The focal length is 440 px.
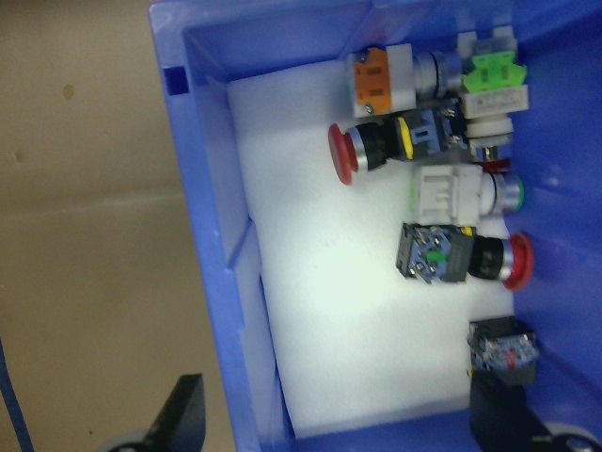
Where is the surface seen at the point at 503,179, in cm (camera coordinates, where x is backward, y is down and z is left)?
(-26.4, -2.8, -12.1)

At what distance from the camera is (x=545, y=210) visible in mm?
250

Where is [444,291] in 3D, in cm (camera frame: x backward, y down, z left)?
(-30.7, 4.7, -9.8)

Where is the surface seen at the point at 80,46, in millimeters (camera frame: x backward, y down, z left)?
(-292, -120, 151)

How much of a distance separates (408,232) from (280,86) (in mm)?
123

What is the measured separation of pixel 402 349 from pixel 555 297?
109 millimetres

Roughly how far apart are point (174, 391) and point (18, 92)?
10.51 inches

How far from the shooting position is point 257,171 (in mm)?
286

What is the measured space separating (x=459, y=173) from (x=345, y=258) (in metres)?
0.096

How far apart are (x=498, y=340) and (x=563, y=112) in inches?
5.76

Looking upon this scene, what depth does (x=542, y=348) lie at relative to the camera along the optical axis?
278 millimetres

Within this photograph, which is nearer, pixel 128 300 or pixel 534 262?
pixel 534 262

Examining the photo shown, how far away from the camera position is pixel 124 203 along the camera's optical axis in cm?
31.2

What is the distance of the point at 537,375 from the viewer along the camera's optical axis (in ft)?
0.944

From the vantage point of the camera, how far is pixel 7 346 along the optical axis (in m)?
0.331

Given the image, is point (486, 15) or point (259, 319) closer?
point (486, 15)

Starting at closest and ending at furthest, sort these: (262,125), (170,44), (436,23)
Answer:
(170,44) < (436,23) < (262,125)

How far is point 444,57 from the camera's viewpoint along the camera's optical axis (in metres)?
0.246

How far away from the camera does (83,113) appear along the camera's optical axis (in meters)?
0.300

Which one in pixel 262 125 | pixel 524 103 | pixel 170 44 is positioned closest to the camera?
pixel 170 44

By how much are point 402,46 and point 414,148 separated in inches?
2.22

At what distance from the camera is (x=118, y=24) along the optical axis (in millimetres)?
290

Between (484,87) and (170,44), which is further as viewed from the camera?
(484,87)
